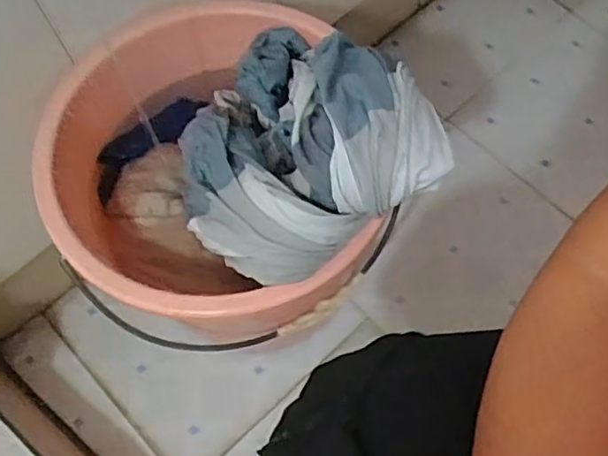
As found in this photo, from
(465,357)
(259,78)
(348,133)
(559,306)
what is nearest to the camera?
(559,306)

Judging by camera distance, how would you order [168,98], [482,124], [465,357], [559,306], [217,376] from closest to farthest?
[559,306] → [465,357] → [168,98] → [217,376] → [482,124]

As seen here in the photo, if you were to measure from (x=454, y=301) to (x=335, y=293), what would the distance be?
0.25 m

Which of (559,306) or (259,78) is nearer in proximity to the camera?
(559,306)

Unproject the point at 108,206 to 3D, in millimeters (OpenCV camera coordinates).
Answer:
(-196, -22, 650)

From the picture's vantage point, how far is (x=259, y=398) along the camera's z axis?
2.588ft

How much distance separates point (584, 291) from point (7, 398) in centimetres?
68.7

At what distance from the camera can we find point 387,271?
82.7 cm

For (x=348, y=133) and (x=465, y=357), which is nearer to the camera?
(x=465, y=357)

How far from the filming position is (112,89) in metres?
0.61

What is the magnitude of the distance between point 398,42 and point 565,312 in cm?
74.4

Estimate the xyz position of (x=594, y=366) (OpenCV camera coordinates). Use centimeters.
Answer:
(12.8, 6.1, 27.1)

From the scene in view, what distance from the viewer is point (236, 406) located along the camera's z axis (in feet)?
2.58

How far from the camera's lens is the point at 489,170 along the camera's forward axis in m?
0.87

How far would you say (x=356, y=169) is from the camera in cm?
44.8

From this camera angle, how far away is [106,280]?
52.4cm

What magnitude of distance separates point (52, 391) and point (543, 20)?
0.89m

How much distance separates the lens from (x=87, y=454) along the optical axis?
0.76 meters

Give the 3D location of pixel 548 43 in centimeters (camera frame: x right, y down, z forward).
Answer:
(38.5, -29.1, 97.6)

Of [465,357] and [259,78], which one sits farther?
[259,78]

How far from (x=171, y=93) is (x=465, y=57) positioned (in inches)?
19.46

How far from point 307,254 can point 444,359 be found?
152 millimetres

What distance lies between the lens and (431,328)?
0.82 metres
